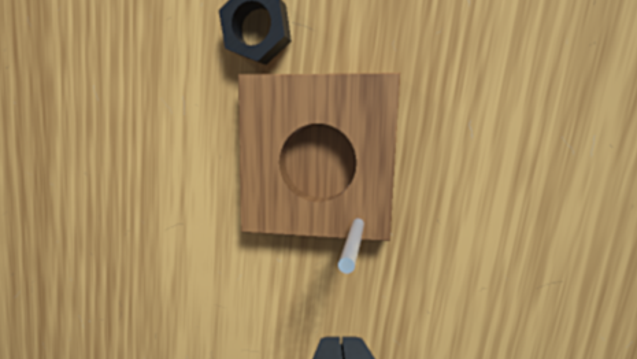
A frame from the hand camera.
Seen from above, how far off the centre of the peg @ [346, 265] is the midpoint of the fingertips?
0.4 centimetres.
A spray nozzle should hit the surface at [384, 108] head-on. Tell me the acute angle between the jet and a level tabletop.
90°.
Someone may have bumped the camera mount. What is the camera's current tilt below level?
79°.
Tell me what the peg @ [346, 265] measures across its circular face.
0.6 centimetres.
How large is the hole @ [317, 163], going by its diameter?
4.1 centimetres.
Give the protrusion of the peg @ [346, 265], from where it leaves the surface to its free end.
6.8 centimetres.
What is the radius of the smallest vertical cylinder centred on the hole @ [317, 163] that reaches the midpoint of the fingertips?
4.2 centimetres.
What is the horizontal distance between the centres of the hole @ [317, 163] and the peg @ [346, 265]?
3.8 centimetres.
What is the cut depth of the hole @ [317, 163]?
1.5 centimetres.
